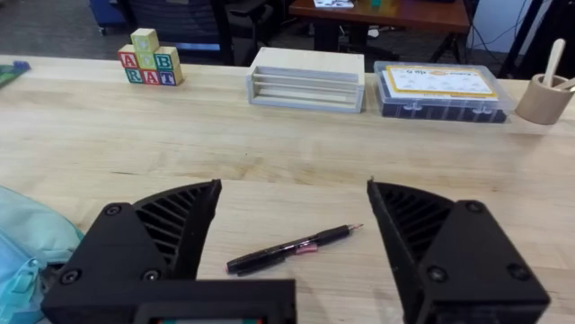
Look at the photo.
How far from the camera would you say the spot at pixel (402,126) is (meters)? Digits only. 0.501
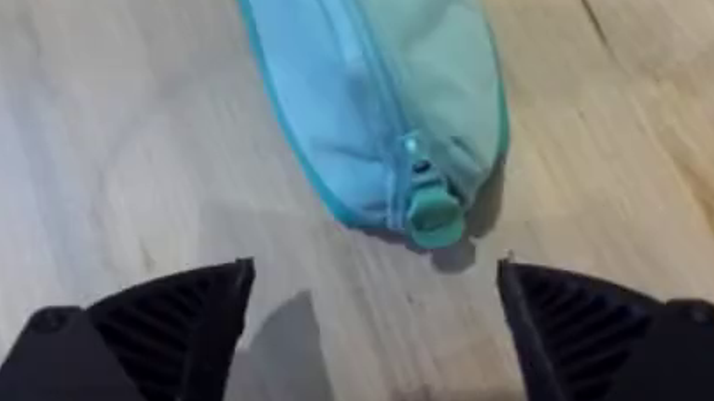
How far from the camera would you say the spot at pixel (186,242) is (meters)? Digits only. 0.275
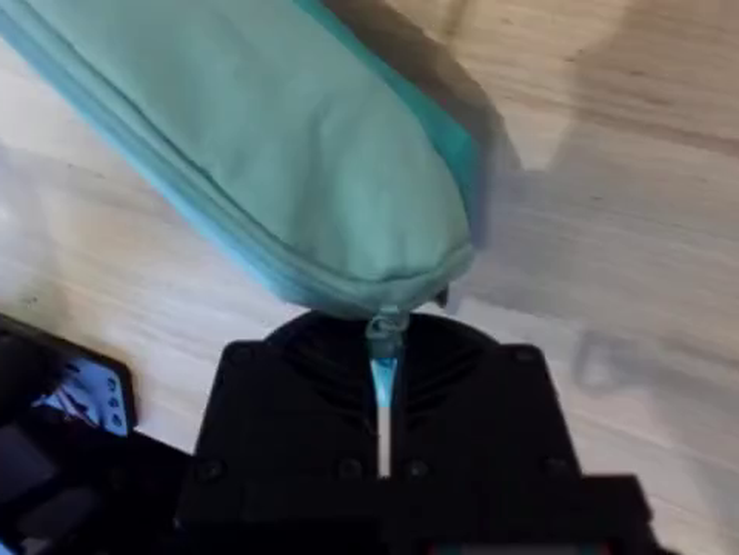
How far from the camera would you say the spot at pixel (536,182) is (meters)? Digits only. 0.242
